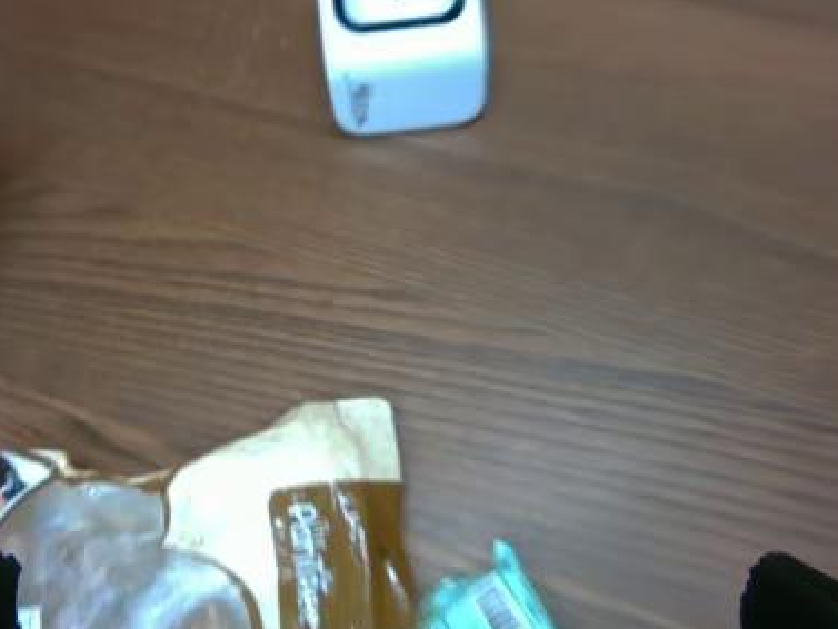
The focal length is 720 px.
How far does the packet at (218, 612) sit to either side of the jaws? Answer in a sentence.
The side offset from the fingertips to the packet at (218, 612) works out to 8.1 centimetres left.
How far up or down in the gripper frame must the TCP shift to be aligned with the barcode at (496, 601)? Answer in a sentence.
For the arm to point straight at the barcode at (496, 601), its up/down shift in the gripper frame is 17.9 centimetres down.
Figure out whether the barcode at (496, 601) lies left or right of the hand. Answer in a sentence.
To reach the barcode at (496, 601), the hand has to go right.
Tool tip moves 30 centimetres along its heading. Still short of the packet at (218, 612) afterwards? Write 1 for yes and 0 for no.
0
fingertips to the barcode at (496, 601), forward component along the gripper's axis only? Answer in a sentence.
Depth-wise, along the approach, the barcode at (496, 601) lies in front of the fingers by 17.2 centimetres.
